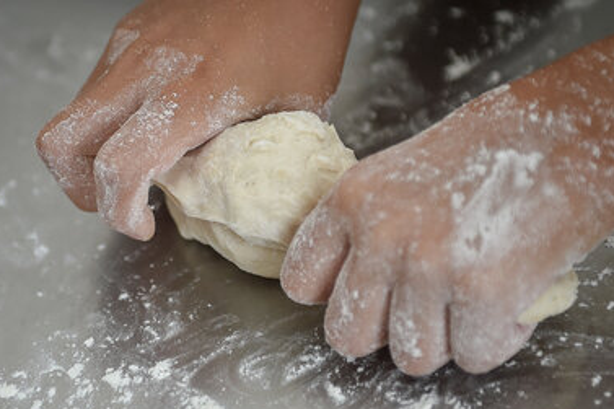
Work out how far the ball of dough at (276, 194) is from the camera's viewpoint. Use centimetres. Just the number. 46.1
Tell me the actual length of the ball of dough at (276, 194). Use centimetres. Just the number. 14.0
